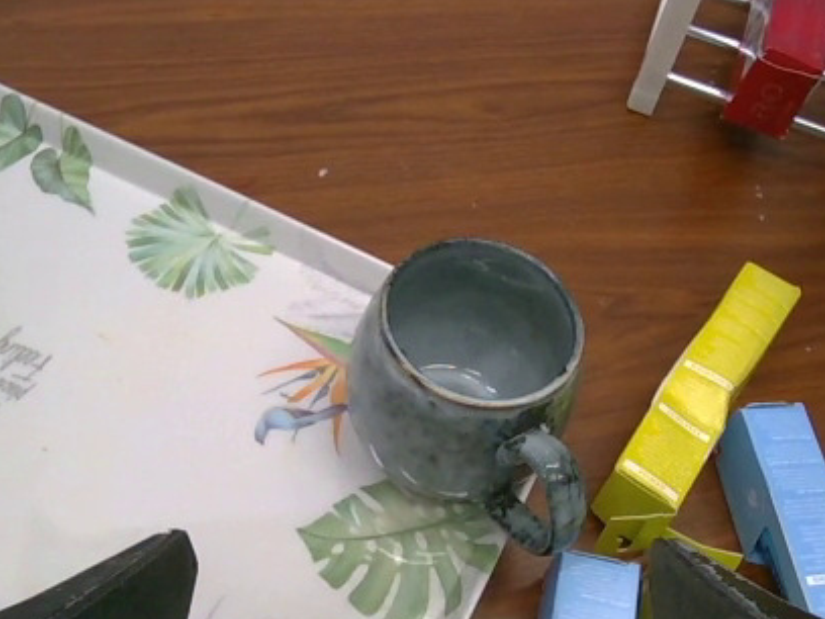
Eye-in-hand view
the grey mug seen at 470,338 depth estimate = 360 millimeters
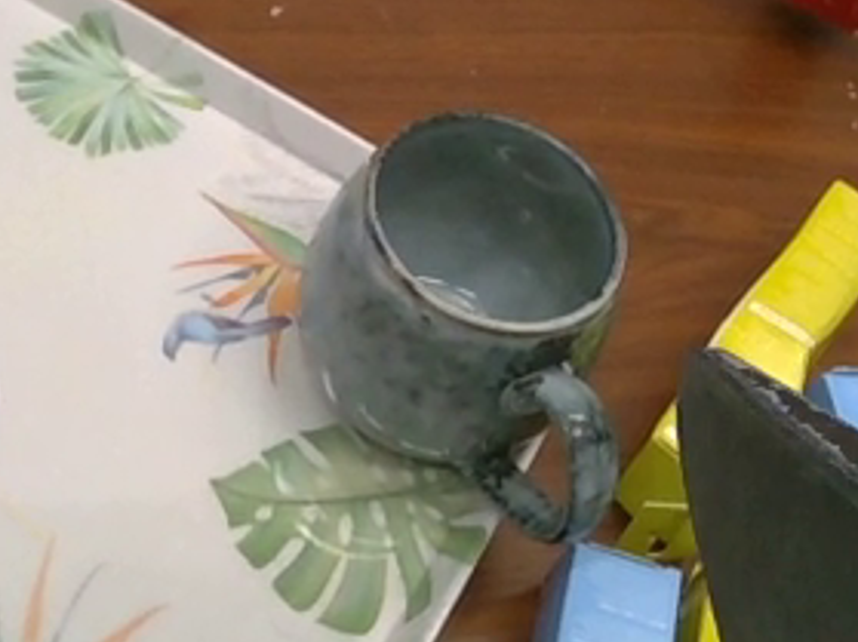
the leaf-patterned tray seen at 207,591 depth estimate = 349 millimeters
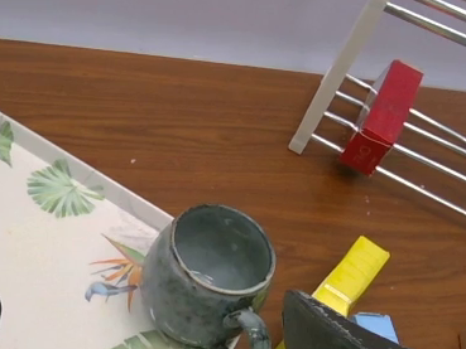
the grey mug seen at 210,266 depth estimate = 416 millimeters
